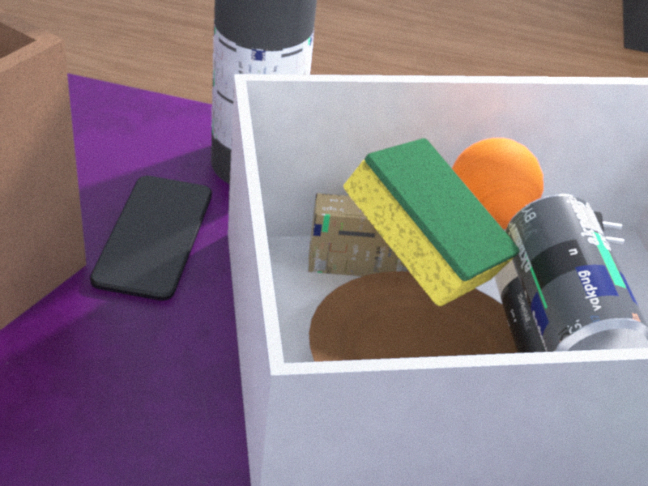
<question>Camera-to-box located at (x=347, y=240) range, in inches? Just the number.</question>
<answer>31.2</answer>
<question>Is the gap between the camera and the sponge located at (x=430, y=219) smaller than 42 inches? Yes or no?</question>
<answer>Yes.</answer>
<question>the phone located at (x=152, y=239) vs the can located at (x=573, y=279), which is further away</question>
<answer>phone</answer>
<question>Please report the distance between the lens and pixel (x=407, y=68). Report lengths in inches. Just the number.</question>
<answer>91.5</answer>
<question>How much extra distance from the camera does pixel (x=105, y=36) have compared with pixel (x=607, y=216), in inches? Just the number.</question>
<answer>55.3</answer>
